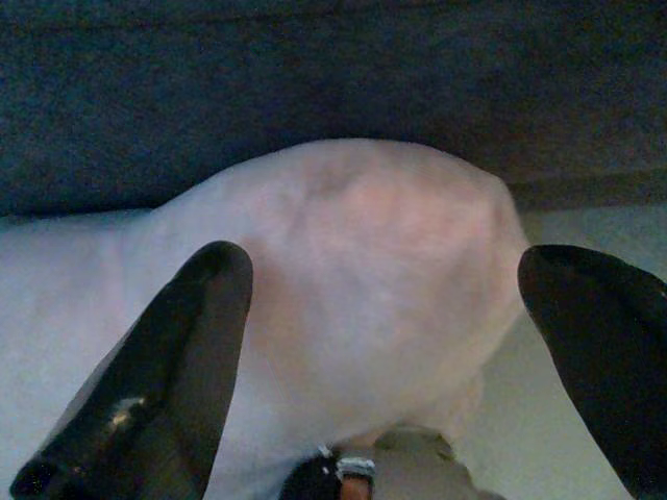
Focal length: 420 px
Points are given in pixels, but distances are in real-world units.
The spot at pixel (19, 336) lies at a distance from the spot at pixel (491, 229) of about 15.1 cm.
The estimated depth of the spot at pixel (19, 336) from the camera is 13.6 cm.
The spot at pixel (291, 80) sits 10.8 cm from the camera.
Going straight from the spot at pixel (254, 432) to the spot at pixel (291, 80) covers 9.9 cm.
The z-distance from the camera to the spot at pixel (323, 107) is 11.7 cm.
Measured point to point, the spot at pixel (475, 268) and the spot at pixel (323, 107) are 6.1 cm apart.
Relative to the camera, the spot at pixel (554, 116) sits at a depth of 12.6 cm.
